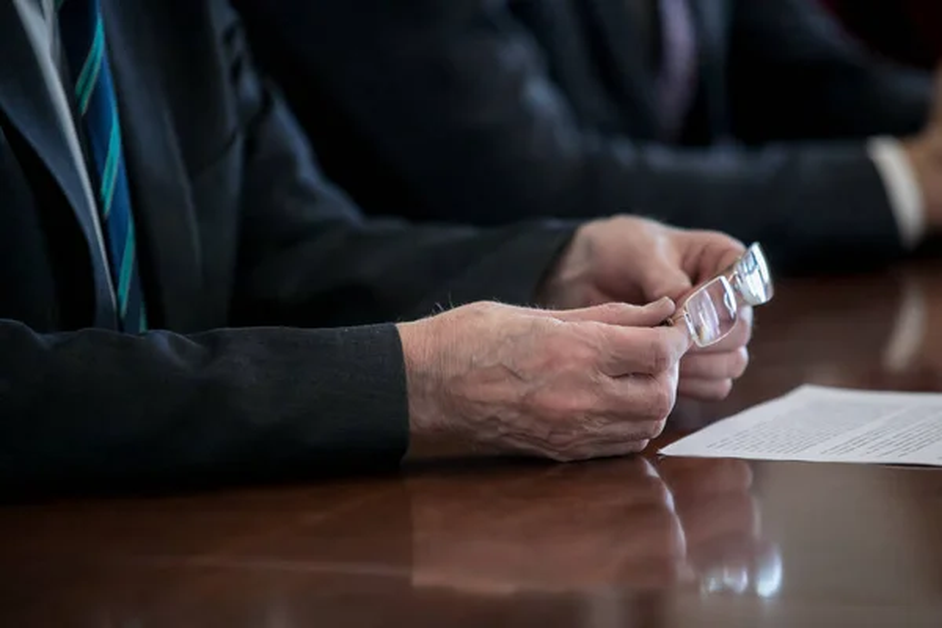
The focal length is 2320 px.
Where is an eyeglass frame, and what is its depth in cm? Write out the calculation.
Pixel: (730, 291)
Endpoints: (688, 328), (765, 259)
Span in the image = sqrt((765 - 688)^2 + (328 - 259)^2) = 103 px
True span ≈ 5.4 cm
Distance from the camera = focal length * true span / span in the image = 2320 * 5.4 / 103 = 121.6 cm
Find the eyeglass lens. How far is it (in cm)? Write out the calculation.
Pixel: (711, 311)
Endpoints: (701, 346), (721, 277)
Span in the image = sqrt((721 - 701)^2 + (346 - 277)^2) = 72 px
True span ≈ 3.7 cm
Distance from the camera = focal length * true span / span in the image = 2320 * 3.7 / 72 = 119.2 cm
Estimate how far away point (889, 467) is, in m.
1.143
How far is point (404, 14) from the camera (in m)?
1.783
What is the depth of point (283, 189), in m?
1.519
